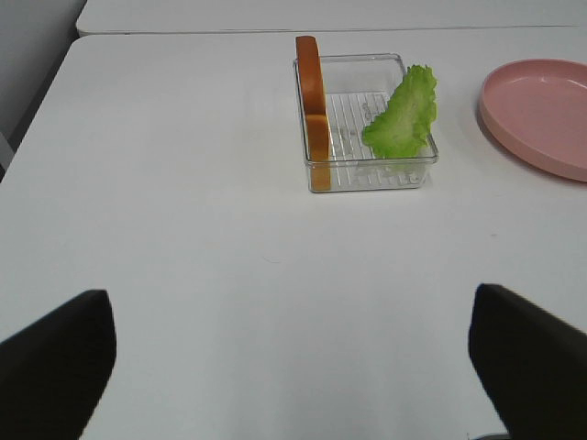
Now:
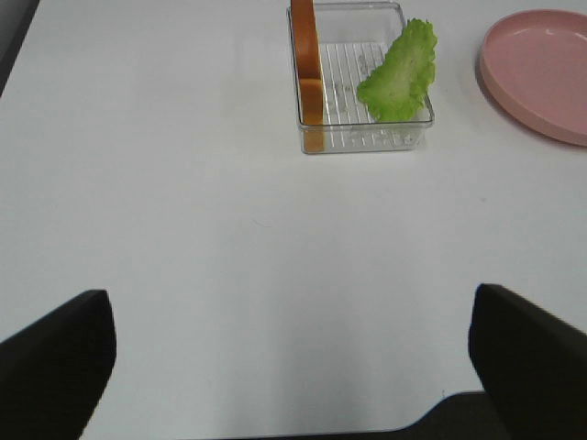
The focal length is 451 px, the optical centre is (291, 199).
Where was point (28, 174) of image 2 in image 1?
[41, 214]
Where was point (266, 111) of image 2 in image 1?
[274, 154]
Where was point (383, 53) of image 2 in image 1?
[386, 101]
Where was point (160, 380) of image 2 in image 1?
[163, 419]
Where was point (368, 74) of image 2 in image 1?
[372, 120]
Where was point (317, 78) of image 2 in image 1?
[323, 115]
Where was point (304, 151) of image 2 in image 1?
[312, 190]
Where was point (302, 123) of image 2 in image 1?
[309, 160]
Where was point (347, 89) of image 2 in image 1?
[352, 133]
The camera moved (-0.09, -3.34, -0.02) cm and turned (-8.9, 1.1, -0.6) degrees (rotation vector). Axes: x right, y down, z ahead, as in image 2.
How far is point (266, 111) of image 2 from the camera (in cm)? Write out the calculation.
Match in image 1: (274, 154)
Lens distortion: small
Without the rotation = (274, 154) rotated by (8.9, -1.1, 0.6) degrees = (266, 81)
Parallax in y = 81 - 111 = -30 px
Pixels from centre = 81 - 199 = -118 px
Depth = (focal length · move down - pixels from centre · move ahead) / parallax = (451 · (-3.34) - (-118) · (-0.02)) / (-30) = (-1506.34 - 2.36) / (-30) = -1508.7 / (-30) = 50.3 cm
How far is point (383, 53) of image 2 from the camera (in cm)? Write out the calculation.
Match in image 1: (386, 101)
Lens distortion: small
Without the rotation = (386, 101) rotated by (8.9, -1.1, 0.6) degrees = (383, 26)
Parallax in y = 26 - 53 = -27 px
Pixels from centre = 26 - 199 = -173 px
Depth = (focal length · move down - pixels from centre · move ahead) / parallax = (451 · (-3.34) - (-173) · (-0.02)) / (-27) = (-1506.34 - 3.46) / (-27) = -1509.8 / (-27) = 55.9 cm
